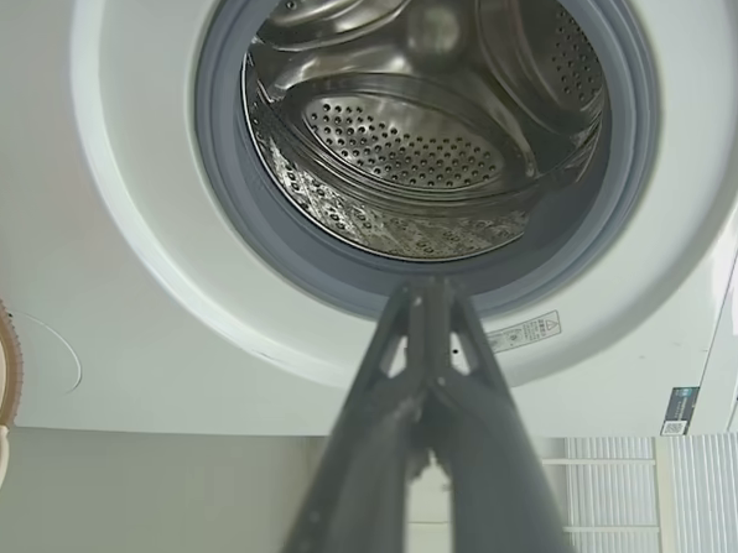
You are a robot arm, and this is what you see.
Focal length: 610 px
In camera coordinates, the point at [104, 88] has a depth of 46 cm.
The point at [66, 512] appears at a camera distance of 82 cm.
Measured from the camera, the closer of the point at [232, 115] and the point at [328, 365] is the point at [232, 115].
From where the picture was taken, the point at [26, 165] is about 49 cm away.
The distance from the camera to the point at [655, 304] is 49 cm.
